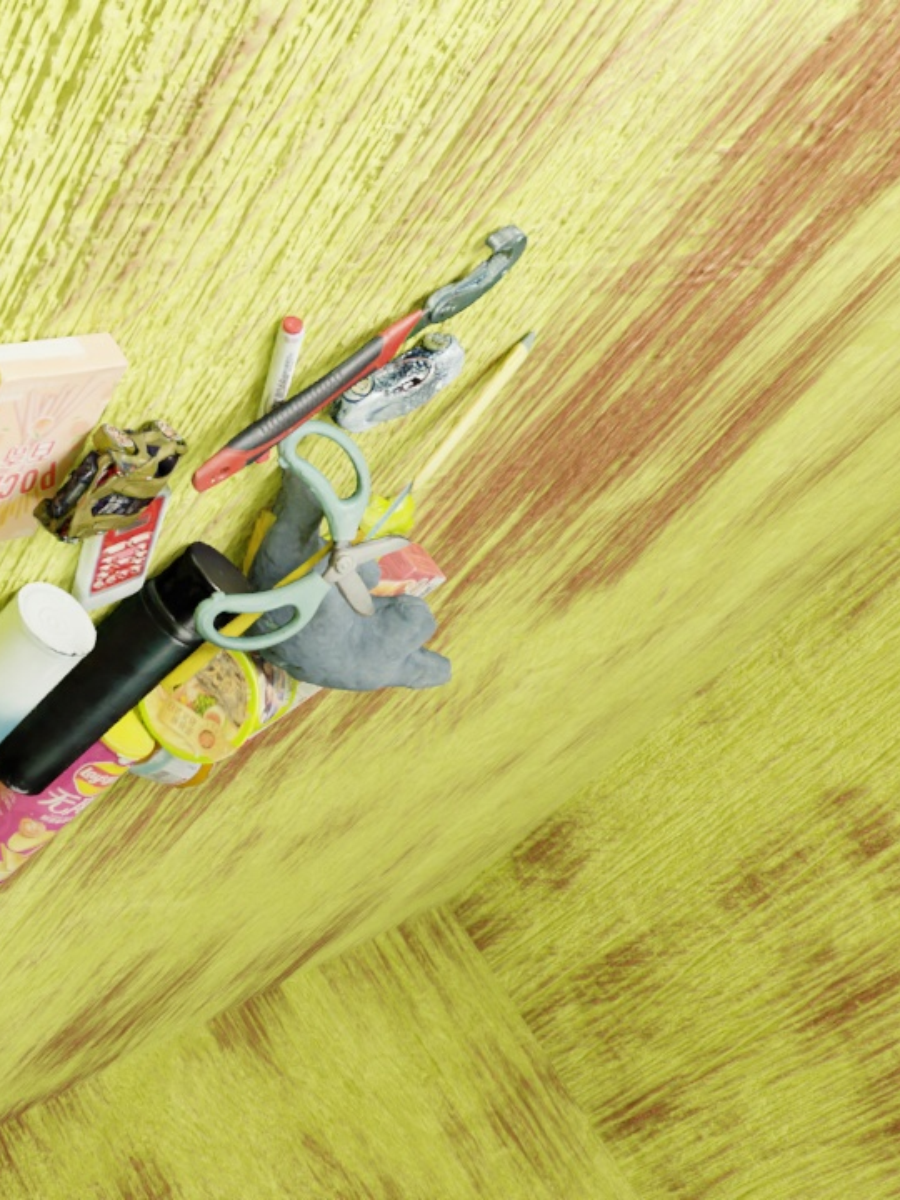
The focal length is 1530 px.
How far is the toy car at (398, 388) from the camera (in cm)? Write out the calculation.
Edges: (340, 426), (458, 340)
Actual size ~ 10.2 cm
Size in the image = sqrt((458 - 340)**2 + (426 - 340)**2) = 146 px
Distance from the camera = focal length * actual size / size in the image = 1530 * 10.2 / 146 = 106.9 cm
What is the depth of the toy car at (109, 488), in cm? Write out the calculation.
Edges: (158, 420), (68, 542)
Actual size ~ 9.1 cm
Size in the image = sqrt((158 - 68)**2 + (542 - 420)**2) = 152 px
Distance from the camera = focal length * actual size / size in the image = 1530 * 9.1 / 152 = 91.6 cm
